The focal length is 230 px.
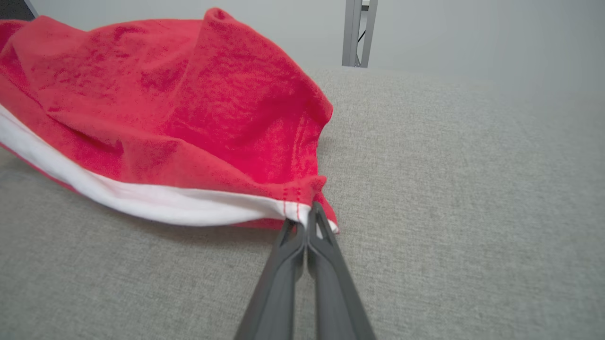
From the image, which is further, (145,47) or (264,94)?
(145,47)

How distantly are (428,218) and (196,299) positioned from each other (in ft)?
0.441

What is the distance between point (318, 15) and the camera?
21.21 inches

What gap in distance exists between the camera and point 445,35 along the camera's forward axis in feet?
1.663

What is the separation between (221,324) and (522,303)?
143mm

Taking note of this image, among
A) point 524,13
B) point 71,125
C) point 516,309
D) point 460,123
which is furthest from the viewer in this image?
point 524,13

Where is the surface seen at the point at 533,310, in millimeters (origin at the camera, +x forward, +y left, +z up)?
(104, -110, -58)

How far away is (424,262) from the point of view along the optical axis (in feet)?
0.395

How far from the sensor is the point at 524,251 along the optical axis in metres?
0.123

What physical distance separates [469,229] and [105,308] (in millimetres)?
200

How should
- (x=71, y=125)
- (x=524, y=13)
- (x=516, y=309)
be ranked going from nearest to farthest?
1. (x=516, y=309)
2. (x=71, y=125)
3. (x=524, y=13)

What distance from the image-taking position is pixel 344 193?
0.490ft

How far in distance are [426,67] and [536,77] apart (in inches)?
9.69

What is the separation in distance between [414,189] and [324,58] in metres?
0.561

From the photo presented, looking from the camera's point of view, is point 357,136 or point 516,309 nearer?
point 516,309

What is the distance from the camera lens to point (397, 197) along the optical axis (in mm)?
147

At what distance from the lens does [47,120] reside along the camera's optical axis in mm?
140

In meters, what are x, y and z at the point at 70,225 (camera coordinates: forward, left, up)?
(0.144, 0.148, -0.023)

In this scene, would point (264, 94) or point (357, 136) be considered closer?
point (264, 94)

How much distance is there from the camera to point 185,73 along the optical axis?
0.421 ft

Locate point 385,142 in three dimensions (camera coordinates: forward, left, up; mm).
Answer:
(184, -67, 37)

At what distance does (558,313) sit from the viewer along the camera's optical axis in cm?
10.3
